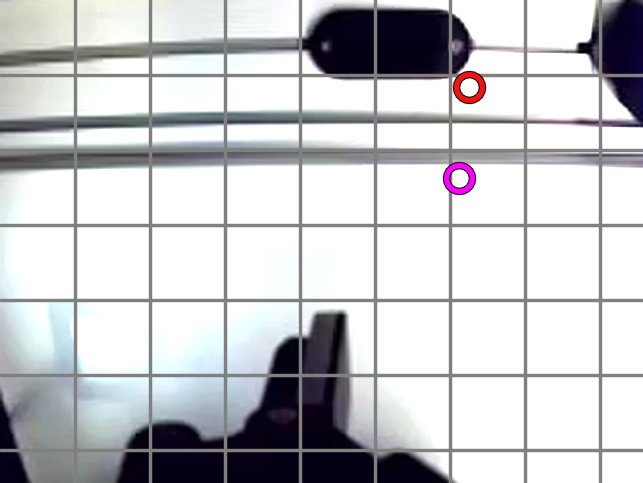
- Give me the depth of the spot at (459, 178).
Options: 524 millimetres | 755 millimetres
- 524 millimetres
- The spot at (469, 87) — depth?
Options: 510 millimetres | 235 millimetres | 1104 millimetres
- 510 millimetres
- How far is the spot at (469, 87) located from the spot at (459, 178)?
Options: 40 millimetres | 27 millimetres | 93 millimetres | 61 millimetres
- 61 millimetres
